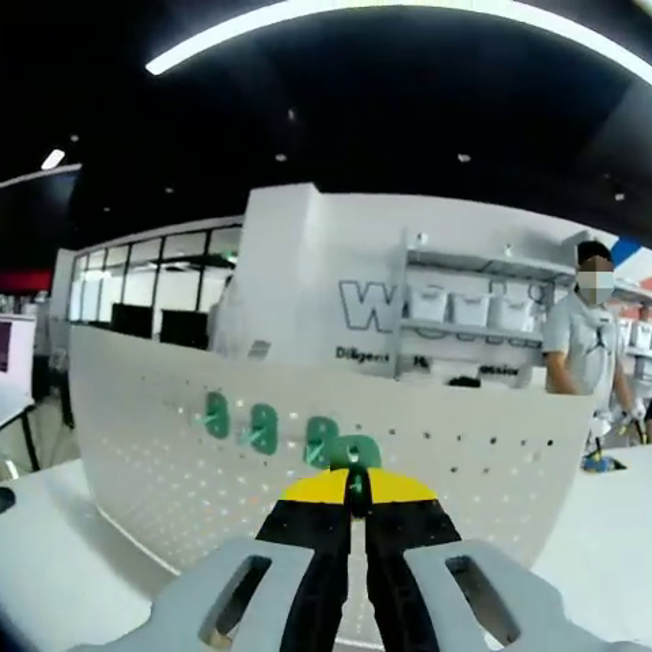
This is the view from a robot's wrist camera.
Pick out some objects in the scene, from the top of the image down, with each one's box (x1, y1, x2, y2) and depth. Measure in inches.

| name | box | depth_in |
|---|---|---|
| white storage bin | [409, 287, 448, 322] | 78.3 |
| white storage bin | [451, 292, 492, 327] | 77.4 |
| white storage bin | [489, 296, 534, 331] | 74.5 |
| black computer monitor | [110, 303, 152, 338] | 88.7 |
| black computer monitor | [160, 310, 208, 349] | 127.7 |
| white pegboard | [71, 326, 592, 645] | 10.0 |
| white storage bin | [431, 360, 479, 384] | 86.6 |

